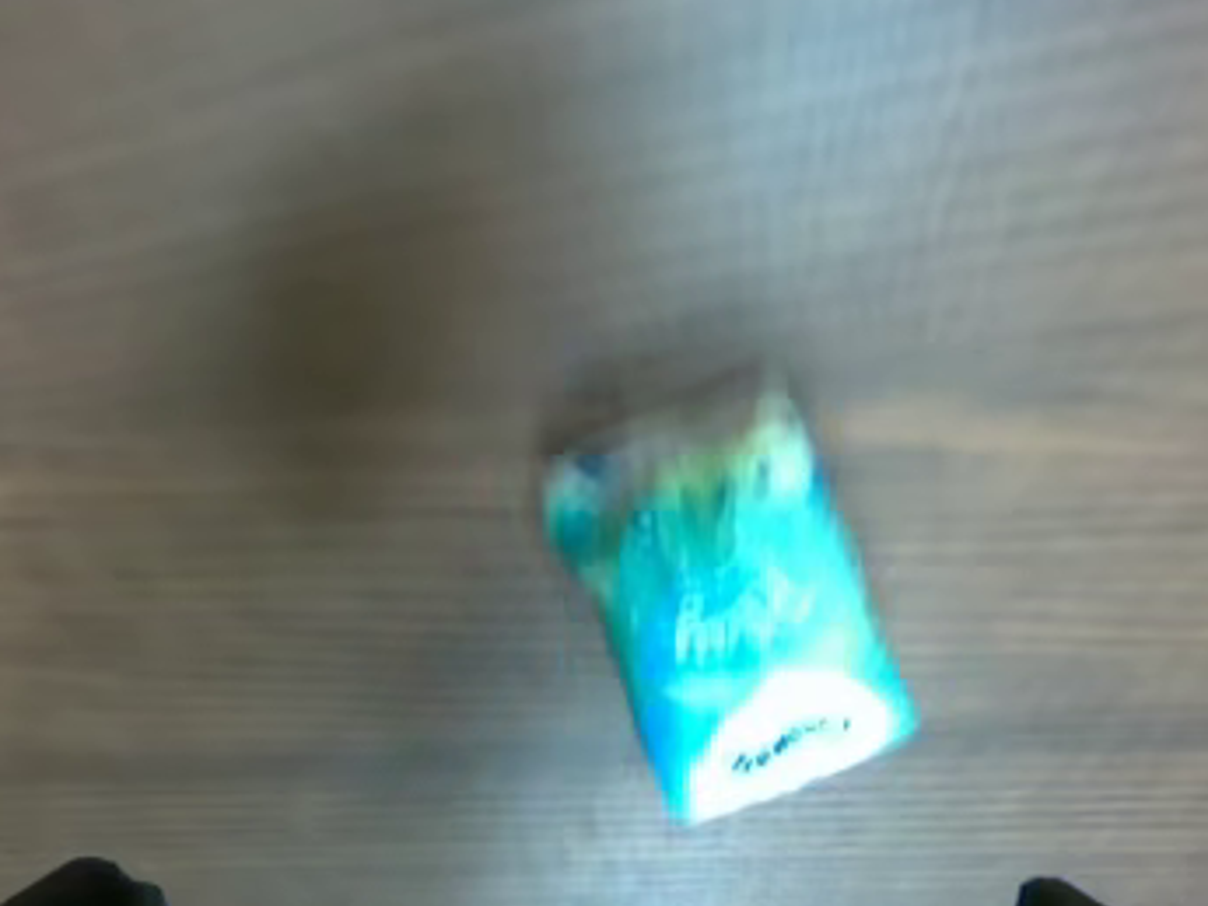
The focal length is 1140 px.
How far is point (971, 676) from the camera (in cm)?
24.9
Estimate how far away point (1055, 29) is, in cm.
20.7
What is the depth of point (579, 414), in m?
0.23
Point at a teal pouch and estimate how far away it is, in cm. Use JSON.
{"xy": [698, 536], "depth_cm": 20.5}
